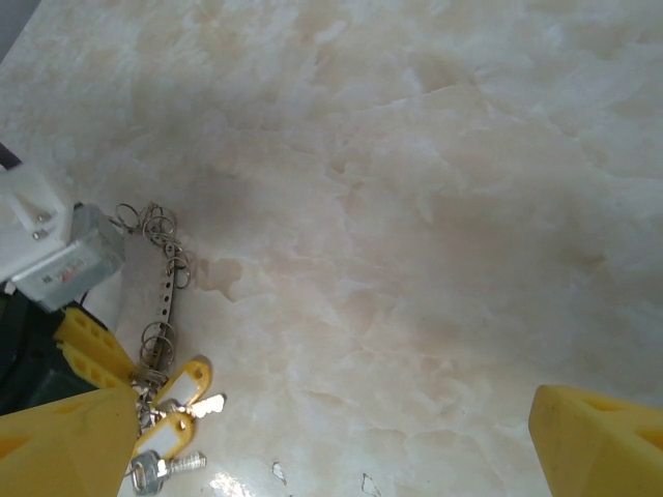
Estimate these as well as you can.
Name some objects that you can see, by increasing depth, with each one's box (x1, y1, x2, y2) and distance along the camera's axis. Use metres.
1. silver key: [156, 393, 226, 418]; 0.247 m
2. yellow key tag: [133, 412, 195, 460]; 0.248 m
3. silver key: [131, 450, 206, 496]; 0.250 m
4. yellow key tag: [153, 359, 211, 406]; 0.257 m
5. metal key ring: [146, 233, 172, 247]; 0.314 m
6. metal key ring: [144, 204, 177, 230]; 0.326 m

